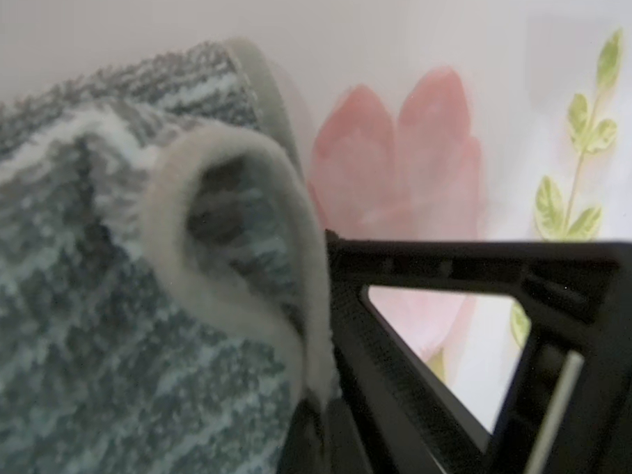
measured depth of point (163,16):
0.101 metres
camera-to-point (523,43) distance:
0.162 metres
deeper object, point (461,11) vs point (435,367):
point (435,367)
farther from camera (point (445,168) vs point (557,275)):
point (445,168)
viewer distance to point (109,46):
0.098 metres
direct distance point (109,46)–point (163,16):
0.013 metres
